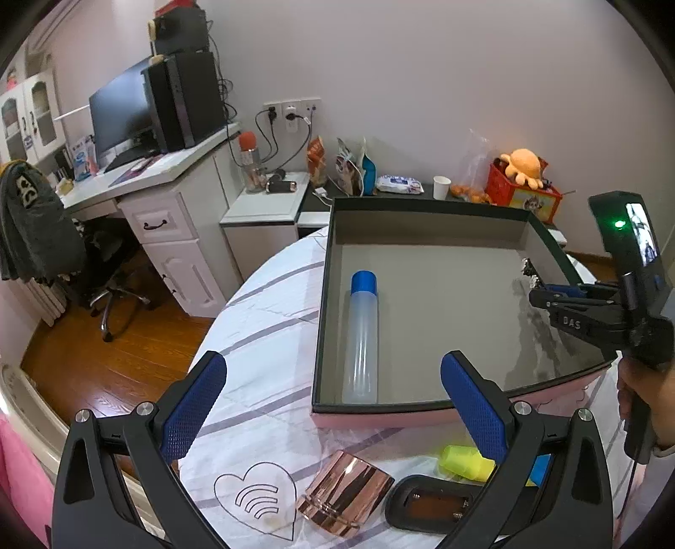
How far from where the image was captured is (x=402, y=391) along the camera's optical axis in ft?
0.620

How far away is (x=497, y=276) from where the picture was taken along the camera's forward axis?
0.875ft

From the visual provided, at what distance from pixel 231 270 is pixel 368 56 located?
1037 mm

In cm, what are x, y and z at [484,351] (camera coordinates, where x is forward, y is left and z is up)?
(20.5, -14.3, -6.9)

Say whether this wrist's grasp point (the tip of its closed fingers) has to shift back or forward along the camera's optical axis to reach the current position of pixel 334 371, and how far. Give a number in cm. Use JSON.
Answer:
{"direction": "forward", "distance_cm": 5.9}

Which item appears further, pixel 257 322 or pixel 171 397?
pixel 257 322

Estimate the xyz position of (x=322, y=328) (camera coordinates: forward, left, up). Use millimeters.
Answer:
(179, 6, -35)

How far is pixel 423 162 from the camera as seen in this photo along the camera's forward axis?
1010mm

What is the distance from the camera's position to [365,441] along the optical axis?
16.5cm

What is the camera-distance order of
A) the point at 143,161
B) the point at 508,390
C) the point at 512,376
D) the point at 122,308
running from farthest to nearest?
the point at 122,308
the point at 143,161
the point at 512,376
the point at 508,390

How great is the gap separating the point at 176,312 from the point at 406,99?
144.4 centimetres

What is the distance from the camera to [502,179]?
2.802ft

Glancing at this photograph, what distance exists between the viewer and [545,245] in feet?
0.803

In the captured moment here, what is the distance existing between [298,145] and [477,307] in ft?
3.383

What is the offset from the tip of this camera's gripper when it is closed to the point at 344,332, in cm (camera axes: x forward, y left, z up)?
(9.9, -1.3, -1.4)

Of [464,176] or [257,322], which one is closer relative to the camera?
[257,322]

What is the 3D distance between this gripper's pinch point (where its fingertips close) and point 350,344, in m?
0.074

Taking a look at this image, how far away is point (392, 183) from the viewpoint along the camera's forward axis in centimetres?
102.4

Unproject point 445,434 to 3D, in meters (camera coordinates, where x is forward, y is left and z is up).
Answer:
(0.162, -0.089, -0.122)

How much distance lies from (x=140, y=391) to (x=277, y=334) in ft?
3.627

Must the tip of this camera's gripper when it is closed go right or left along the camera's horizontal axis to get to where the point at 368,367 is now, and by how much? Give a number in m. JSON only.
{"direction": "right", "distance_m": 0.028}

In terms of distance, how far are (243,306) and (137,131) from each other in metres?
1.193

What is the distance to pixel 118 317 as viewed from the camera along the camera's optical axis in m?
1.138

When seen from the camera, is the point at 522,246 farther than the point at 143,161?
No

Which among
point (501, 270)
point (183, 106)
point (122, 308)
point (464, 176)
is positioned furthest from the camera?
point (122, 308)

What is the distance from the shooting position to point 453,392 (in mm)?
91

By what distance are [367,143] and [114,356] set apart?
1.616 m
